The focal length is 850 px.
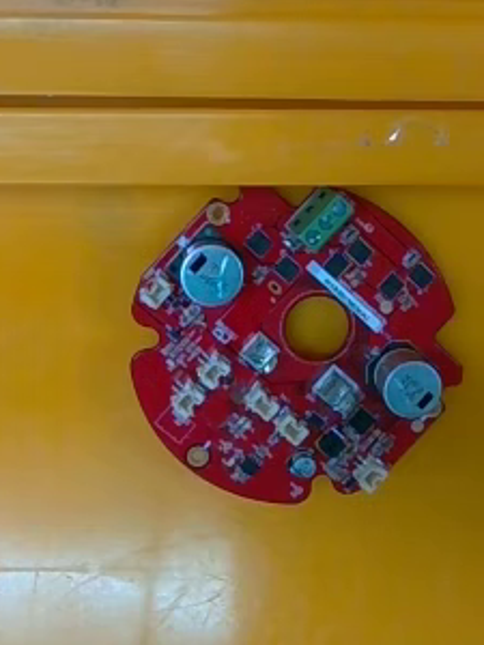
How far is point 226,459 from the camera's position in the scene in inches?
9.65

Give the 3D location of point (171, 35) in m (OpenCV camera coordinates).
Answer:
(-0.013, -0.054, 0.159)

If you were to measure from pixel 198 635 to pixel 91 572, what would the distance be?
42 millimetres

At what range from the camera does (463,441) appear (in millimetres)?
259

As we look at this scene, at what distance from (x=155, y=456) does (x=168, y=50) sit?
0.457 feet

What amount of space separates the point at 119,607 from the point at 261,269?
0.420 ft

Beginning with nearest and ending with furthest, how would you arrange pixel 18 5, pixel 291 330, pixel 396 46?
pixel 396 46, pixel 18 5, pixel 291 330

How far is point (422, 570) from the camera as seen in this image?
0.276 meters

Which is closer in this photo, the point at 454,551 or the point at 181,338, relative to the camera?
the point at 181,338

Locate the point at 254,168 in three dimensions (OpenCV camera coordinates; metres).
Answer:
(0.003, -0.031, 0.168)

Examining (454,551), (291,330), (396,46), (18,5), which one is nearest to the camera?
(396,46)

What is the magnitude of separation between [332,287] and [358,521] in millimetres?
81

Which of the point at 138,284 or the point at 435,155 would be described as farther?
the point at 138,284

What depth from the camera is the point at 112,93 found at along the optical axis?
6.44 inches

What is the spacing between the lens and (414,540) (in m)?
0.272

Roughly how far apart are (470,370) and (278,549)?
85mm

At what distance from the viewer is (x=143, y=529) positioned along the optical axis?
27.3 centimetres

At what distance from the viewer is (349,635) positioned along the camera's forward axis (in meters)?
0.286

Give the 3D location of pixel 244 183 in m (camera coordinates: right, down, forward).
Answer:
(0.001, -0.028, 0.170)

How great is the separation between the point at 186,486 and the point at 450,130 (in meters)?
0.149

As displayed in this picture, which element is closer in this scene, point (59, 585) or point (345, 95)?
point (345, 95)

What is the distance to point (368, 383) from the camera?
243mm

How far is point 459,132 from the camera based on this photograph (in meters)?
0.163
